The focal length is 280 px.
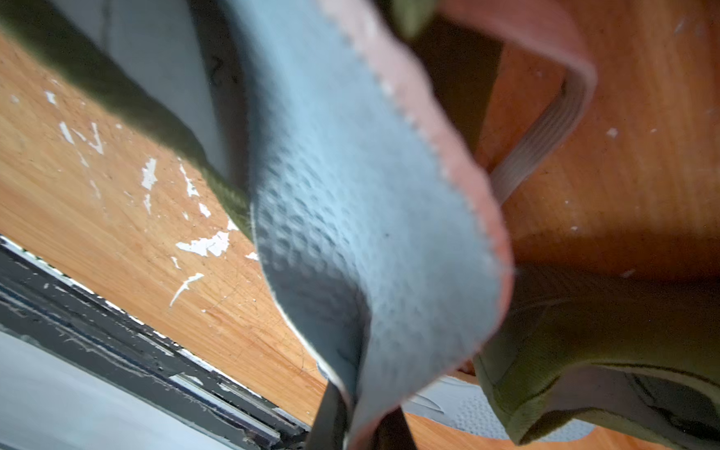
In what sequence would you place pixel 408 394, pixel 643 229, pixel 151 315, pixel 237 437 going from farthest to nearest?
pixel 237 437 > pixel 151 315 > pixel 643 229 > pixel 408 394

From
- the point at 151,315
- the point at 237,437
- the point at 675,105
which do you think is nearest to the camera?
the point at 675,105

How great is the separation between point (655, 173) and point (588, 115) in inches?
1.82

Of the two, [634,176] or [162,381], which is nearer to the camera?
[634,176]

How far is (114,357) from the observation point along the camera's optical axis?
0.262m

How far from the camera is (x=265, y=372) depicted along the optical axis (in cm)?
25.1

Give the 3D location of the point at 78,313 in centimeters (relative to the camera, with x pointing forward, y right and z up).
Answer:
(23.1, -23.6, -7.0)

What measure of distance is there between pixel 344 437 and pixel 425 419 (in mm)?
241

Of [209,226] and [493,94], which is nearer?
[493,94]

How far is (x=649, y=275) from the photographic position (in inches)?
6.22

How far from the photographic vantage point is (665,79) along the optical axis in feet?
0.359

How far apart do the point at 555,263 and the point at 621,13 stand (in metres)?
0.111

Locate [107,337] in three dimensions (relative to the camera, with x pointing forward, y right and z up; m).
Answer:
(0.246, -0.225, -0.093)

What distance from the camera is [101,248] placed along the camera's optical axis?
7.39 inches

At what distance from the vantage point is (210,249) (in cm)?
17.9

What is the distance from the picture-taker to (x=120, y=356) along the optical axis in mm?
260

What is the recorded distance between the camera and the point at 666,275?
157 mm

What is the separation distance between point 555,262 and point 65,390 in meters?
0.492

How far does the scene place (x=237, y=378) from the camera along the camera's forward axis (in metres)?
0.260

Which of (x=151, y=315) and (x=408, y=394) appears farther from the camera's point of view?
(x=151, y=315)

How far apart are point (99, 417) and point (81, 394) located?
0.054 metres

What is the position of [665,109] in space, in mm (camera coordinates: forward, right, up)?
(115, 128, 45)

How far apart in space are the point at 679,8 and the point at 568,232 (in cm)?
9.1
